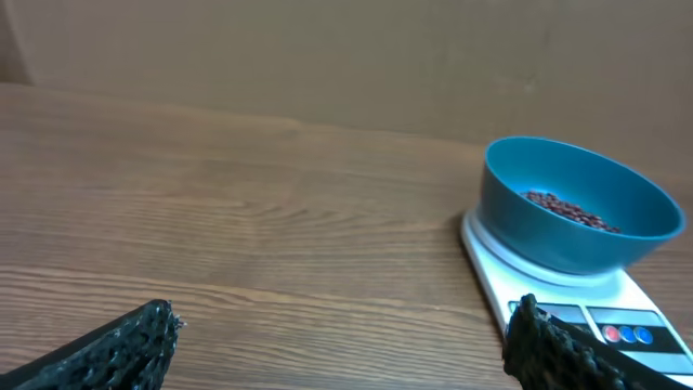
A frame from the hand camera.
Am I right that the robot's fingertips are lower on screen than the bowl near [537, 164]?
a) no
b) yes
b
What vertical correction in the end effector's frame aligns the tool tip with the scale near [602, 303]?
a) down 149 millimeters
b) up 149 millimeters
a
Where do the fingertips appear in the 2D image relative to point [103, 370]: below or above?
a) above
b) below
a
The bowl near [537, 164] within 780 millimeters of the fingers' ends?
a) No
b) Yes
b
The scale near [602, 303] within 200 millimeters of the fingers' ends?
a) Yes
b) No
b
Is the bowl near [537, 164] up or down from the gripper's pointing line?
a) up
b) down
b
